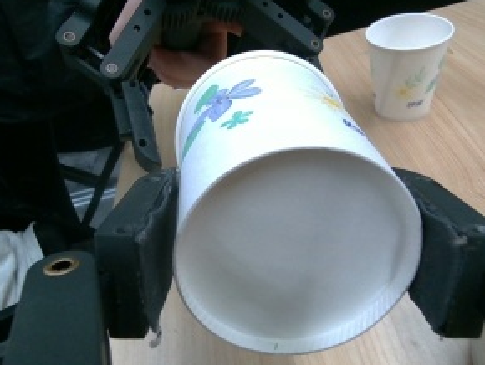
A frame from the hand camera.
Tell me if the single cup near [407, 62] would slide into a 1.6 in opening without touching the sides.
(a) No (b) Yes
a
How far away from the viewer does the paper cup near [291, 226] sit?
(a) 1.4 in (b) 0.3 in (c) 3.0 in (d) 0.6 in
c
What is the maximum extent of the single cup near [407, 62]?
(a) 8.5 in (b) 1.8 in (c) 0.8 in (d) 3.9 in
d
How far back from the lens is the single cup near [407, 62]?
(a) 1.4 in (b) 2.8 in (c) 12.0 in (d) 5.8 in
c
